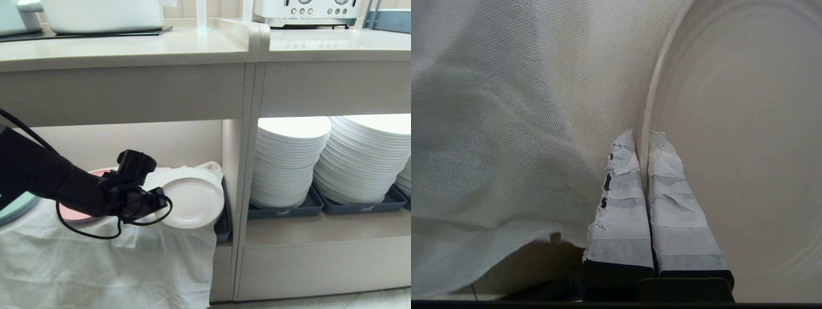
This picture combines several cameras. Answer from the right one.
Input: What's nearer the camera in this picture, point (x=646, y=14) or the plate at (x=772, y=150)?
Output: The closer one is point (x=646, y=14).
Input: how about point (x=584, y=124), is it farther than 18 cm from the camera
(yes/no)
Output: No
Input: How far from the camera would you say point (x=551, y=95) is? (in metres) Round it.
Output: The camera is 0.13 m from point (x=551, y=95).
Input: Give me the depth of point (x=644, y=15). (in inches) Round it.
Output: That's 5 in.
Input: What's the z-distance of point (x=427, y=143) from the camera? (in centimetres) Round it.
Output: Its depth is about 12 cm.
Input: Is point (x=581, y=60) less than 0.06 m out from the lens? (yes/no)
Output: No
